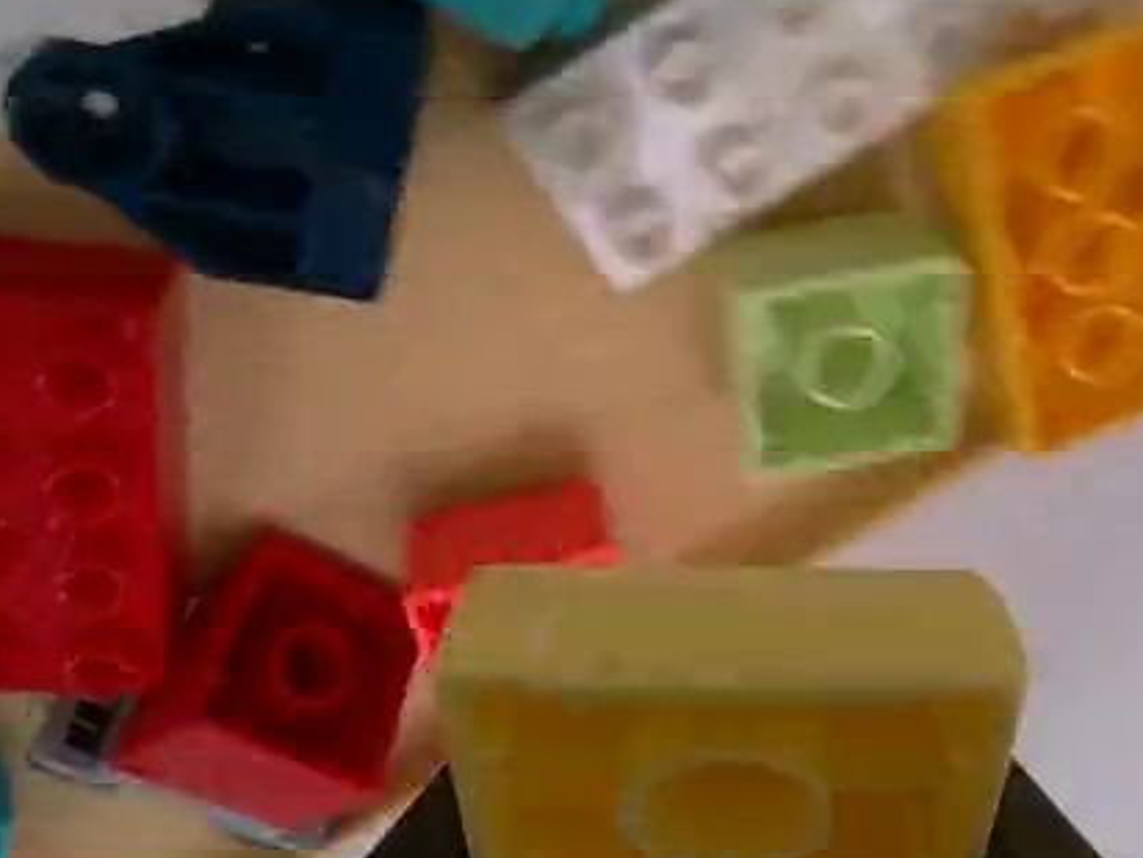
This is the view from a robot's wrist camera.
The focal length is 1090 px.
Query: Suppose someone rolled the orange brick near x=1086, y=239 directly at the light green brick near x=845, y=341. Would it head toward the left or right of the photo? Format: JSON
Result: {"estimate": "left"}
Query: If the gripper always grabs whichever remaining object is closest to the camera, would it grab the light green brick near x=845, y=341 later than the yellow brick near x=737, y=779? Format: JSON
Result: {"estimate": "yes"}
Query: If the robot was trying to centre the orange brick near x=1086, y=239, did its aim overshoot to the right? Format: JSON
Result: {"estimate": "no"}
Query: If y grows downward from the top of the photo, does the long white brick near x=779, y=59 have a smaller y than the light green brick near x=845, y=341? Format: JSON
Result: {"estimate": "yes"}
Query: Does the light green brick near x=845, y=341 lie within pixel columns width / 2 to width? Format: JSON
Result: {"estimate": "yes"}
